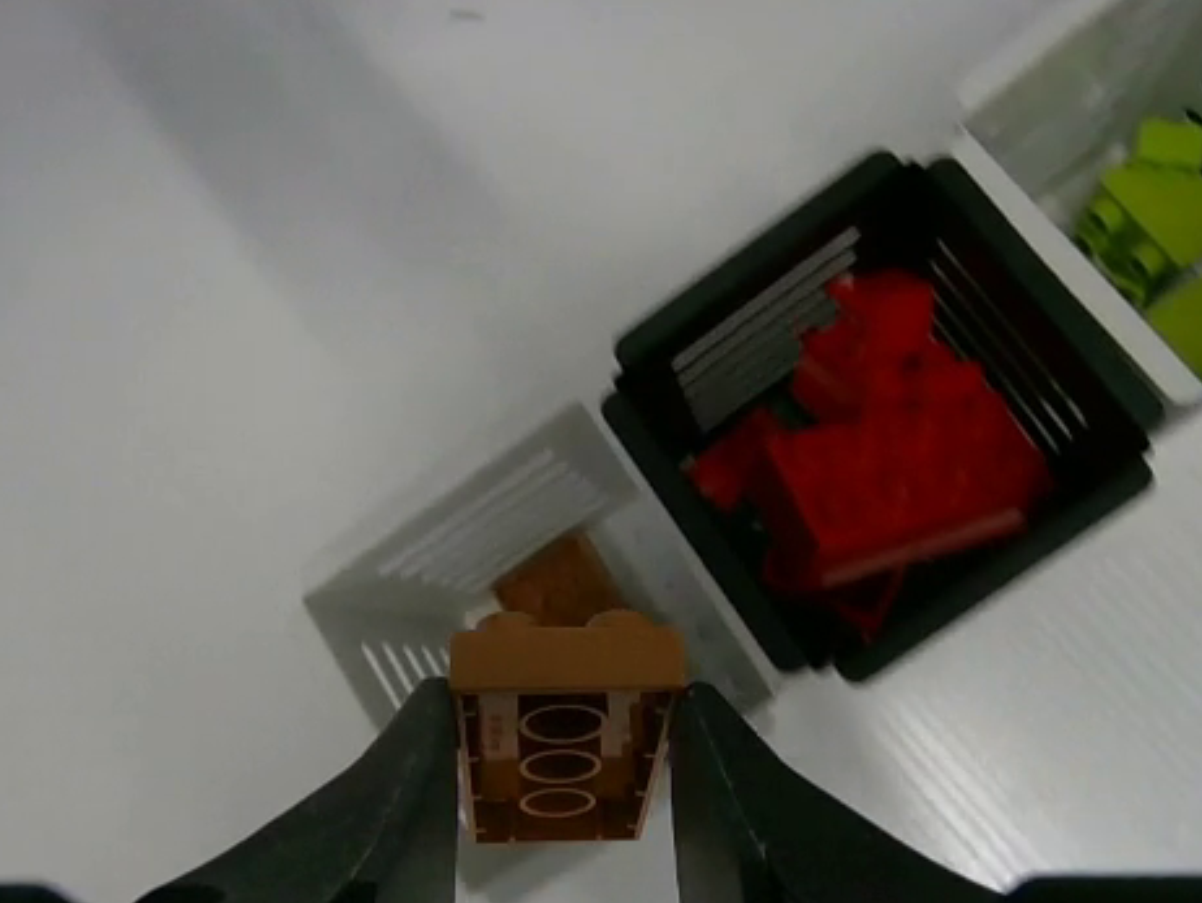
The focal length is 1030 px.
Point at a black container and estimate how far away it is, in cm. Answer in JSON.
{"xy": [716, 352], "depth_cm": 23.6}
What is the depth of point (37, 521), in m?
0.359
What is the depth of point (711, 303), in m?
0.208
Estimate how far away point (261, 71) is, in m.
0.359
